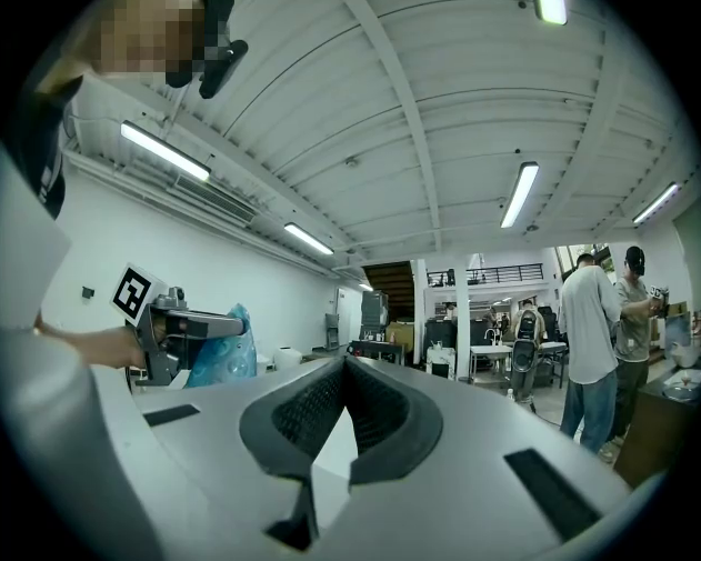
The point at 316,269 has a depth from the camera of 13.9 feet.
In camera coordinates, the point at 400,281 has a depth of 14.9 feet.
Of the point at 421,241 and the point at 466,291, nearest the camera position is the point at 466,291.
The distance between the lens and the point at 408,173 is 5.5 feet.
Measured in 3D, the distance from the point at 466,291 to the point at 421,241 is 4.4 feet.
In camera coordinates, the point at 252,251 has a depth of 10.4 feet.
From the lens, the point at 400,231 is about 9.6 feet away.
Taking depth into account, the point at 252,251 and the point at 400,231 are 9.8 feet apart.
